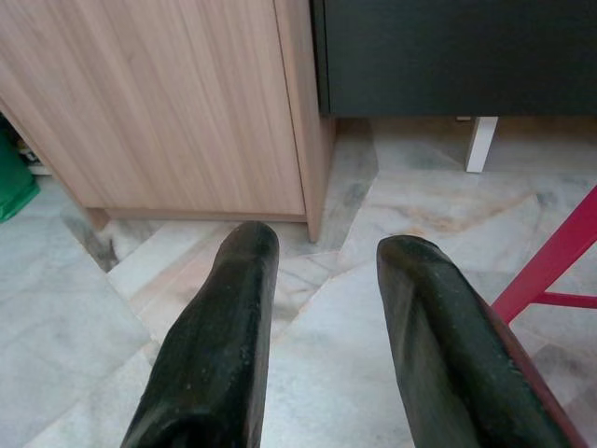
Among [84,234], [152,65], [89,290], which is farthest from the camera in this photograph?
[84,234]

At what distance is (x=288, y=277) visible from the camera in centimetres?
79.9

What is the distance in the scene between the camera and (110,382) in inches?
27.14

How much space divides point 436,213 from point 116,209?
751mm

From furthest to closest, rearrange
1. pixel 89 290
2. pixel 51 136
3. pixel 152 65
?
pixel 89 290 → pixel 51 136 → pixel 152 65

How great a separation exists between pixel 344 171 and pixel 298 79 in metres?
0.435

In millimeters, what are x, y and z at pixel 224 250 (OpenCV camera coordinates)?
(-18, 6, 88)

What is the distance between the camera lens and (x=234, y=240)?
94mm

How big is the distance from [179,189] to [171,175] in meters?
0.038

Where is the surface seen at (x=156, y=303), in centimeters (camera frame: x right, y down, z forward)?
(-30.0, 16.5, 78.9)

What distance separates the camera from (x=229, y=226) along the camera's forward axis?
90.9cm

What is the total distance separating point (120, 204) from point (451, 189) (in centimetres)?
78.2

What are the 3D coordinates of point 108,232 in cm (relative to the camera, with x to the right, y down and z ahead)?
(-47.9, 2.1, 94.6)

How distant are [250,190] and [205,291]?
0.707 metres

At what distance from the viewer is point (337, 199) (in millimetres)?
940

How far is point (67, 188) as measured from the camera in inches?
33.61

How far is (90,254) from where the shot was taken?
0.906m

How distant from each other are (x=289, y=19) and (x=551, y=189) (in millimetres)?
734

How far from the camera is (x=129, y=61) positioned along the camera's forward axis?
23.51 inches

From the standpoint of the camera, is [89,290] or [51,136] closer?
[51,136]

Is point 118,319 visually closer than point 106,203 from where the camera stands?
Yes

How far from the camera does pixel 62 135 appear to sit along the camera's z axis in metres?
0.740

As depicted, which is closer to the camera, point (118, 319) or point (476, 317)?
point (476, 317)
